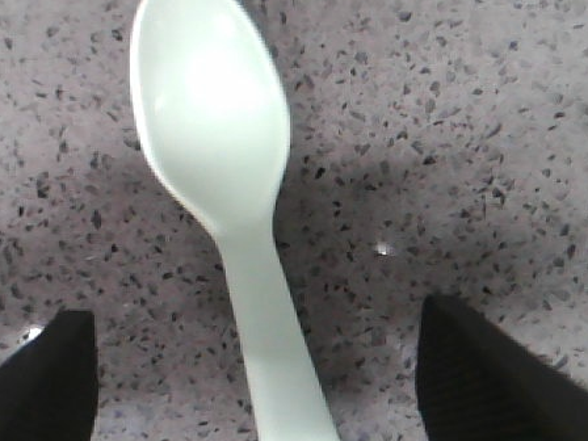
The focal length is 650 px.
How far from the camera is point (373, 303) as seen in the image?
0.16 meters

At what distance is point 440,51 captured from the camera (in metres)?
0.16

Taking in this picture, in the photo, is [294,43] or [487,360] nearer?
[487,360]

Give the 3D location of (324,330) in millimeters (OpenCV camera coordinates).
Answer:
(7, 26, 160)

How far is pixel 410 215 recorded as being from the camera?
0.523ft

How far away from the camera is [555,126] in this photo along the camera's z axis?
0.16 meters

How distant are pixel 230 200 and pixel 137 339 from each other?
4.2 cm

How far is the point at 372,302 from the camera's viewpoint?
161mm

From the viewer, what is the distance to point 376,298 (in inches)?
6.32

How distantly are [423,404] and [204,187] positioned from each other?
0.209 ft

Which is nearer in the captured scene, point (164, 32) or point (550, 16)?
point (164, 32)

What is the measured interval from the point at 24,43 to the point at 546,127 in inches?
4.90

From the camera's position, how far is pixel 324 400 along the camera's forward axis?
0.516ft

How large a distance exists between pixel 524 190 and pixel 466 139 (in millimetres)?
19

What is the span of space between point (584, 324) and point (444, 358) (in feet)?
0.26

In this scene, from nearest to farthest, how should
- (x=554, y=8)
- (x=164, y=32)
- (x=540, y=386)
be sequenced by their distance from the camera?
1. (x=540, y=386)
2. (x=164, y=32)
3. (x=554, y=8)

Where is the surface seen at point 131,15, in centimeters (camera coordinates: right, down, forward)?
(-3.7, -4.7, 14.7)

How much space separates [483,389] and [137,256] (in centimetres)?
8.9

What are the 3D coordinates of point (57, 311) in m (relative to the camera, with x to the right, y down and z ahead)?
(-0.056, 0.022, 0.154)

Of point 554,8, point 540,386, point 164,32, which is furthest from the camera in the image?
point 554,8

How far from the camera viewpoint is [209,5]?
136 mm

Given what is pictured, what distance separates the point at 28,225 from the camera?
0.493ft
